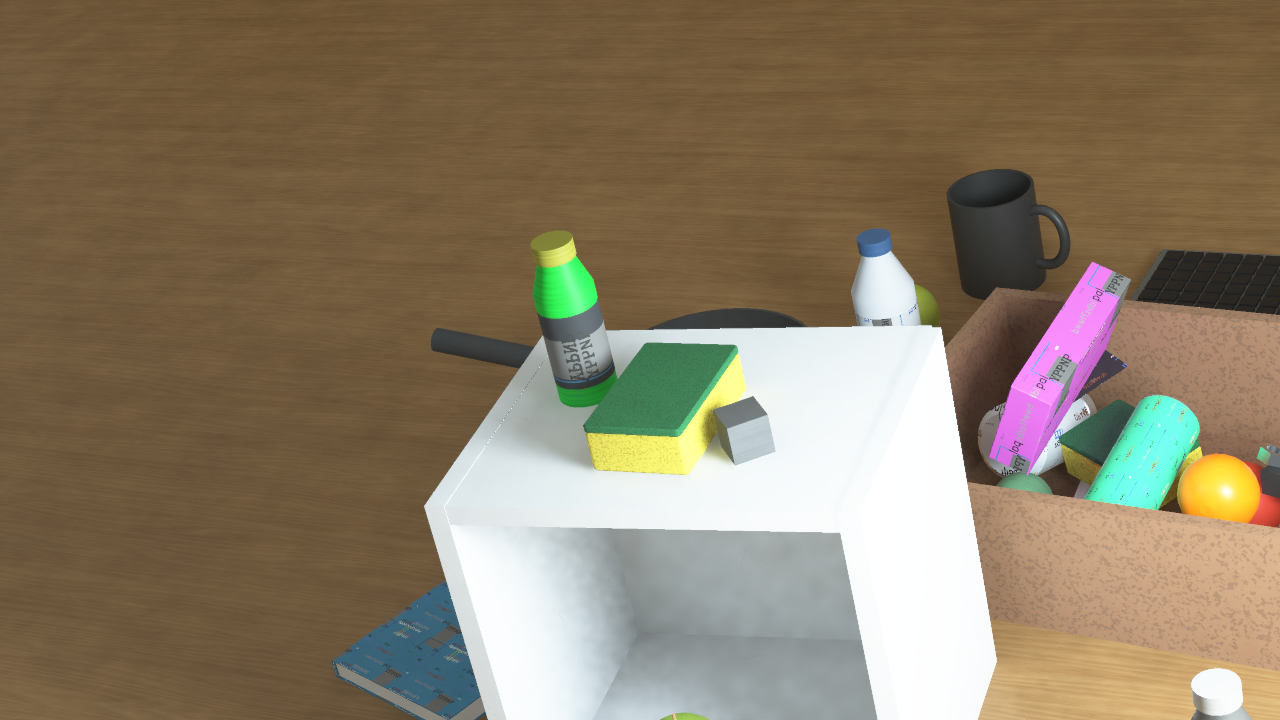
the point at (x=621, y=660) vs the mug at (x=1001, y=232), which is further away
the mug at (x=1001, y=232)
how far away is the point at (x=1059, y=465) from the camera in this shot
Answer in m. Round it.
about 2.0 m
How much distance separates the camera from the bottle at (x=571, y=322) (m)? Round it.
about 1.7 m
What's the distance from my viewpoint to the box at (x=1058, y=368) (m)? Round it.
about 1.9 m
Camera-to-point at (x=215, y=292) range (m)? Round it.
about 2.7 m
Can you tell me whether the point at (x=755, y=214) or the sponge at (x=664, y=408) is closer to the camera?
the sponge at (x=664, y=408)
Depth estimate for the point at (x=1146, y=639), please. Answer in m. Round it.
about 1.8 m
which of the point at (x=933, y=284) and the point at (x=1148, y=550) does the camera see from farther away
the point at (x=933, y=284)
